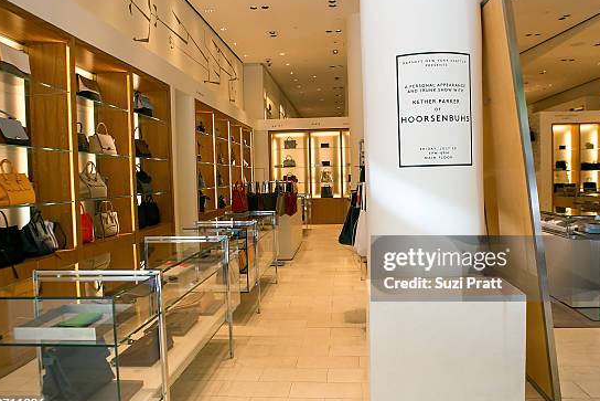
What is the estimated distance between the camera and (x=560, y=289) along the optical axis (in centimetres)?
517

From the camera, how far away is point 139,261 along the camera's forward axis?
2.92 metres

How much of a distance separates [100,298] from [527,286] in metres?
2.20

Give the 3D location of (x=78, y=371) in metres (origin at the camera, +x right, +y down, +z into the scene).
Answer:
(-0.86, 0.66, 1.97)

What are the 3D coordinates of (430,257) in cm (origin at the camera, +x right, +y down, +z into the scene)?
(62, 27, 238)

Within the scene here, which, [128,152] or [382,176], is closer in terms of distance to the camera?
[382,176]

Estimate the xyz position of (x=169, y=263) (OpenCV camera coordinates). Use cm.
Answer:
(-75, 36, 288)

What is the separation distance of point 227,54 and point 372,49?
1009 centimetres

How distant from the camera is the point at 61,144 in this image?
427 centimetres

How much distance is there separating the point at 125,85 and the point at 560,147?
11.7m

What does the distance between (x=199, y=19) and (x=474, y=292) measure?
8598mm

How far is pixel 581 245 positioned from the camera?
16.2 ft

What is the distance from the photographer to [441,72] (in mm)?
2297

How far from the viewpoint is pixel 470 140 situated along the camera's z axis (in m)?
2.36

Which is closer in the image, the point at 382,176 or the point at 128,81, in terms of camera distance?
the point at 382,176

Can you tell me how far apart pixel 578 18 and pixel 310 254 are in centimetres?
736

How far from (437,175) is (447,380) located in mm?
930

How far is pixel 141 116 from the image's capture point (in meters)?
6.35

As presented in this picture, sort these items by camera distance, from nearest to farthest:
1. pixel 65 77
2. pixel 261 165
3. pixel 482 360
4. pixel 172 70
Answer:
pixel 482 360 → pixel 65 77 → pixel 172 70 → pixel 261 165

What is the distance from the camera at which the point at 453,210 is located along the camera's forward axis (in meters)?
2.36

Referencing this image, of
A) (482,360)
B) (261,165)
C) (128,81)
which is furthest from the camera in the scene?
(261,165)

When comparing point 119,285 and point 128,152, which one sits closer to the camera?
point 119,285

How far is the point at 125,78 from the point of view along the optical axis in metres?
5.56
